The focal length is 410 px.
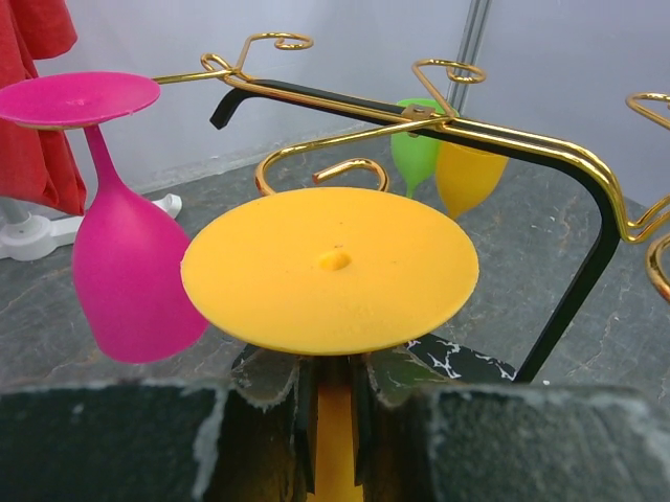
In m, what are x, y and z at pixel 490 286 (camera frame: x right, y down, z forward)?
(0.194, 0.047, 0.532)

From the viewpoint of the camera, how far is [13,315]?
1.454ft

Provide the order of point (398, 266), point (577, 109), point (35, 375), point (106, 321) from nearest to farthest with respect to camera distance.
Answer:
point (398, 266)
point (106, 321)
point (35, 375)
point (577, 109)

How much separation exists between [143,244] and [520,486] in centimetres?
24.9

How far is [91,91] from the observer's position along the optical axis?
20.9cm

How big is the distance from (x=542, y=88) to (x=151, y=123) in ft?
2.44

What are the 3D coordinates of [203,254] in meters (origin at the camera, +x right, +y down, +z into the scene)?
(-0.035, 0.001, 0.104)

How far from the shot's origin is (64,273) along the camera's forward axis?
0.49 metres

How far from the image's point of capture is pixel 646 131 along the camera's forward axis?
0.71 m

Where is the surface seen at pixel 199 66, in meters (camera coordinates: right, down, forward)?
(-0.200, -0.260, 0.572)

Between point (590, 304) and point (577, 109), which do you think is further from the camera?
point (577, 109)

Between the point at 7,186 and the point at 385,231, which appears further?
the point at 7,186

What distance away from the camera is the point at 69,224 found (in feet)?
1.74

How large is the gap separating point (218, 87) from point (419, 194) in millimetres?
355

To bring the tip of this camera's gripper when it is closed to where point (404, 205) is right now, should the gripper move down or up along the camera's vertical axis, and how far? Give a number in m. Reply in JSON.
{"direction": "up", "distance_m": 0.033}

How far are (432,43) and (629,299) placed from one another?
0.62 meters

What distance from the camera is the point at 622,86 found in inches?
28.28

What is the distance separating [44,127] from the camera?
17.7 centimetres

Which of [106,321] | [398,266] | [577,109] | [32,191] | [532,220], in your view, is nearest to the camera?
[398,266]

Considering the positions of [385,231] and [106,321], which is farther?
[106,321]

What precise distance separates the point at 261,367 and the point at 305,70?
68.1cm

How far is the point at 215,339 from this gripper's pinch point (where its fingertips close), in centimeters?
32.9

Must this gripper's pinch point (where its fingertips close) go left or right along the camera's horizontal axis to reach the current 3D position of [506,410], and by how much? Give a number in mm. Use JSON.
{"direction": "right", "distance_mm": 16}

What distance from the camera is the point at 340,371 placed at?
0.330 feet

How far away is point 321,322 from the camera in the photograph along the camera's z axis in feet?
0.28

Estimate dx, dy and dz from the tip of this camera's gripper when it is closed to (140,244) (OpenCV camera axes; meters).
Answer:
(-0.116, -0.023, 0.091)

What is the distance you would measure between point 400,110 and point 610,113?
0.71m
